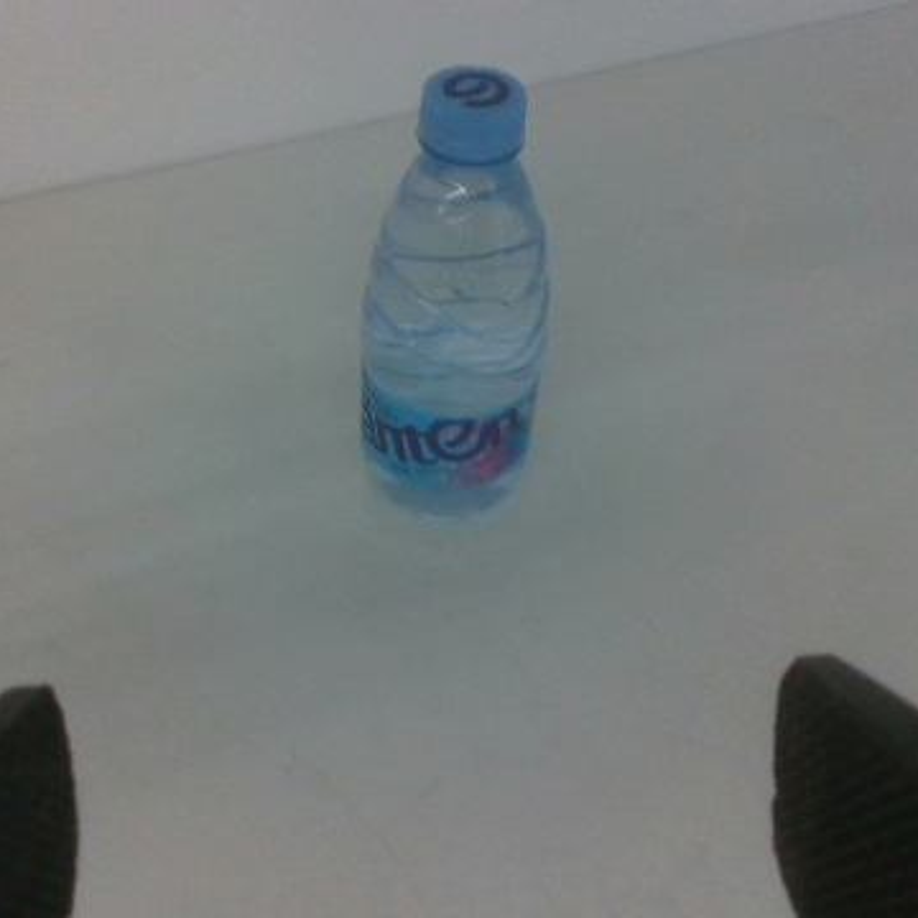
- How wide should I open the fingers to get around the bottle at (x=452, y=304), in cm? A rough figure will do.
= 6
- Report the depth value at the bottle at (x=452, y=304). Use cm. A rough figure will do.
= 37
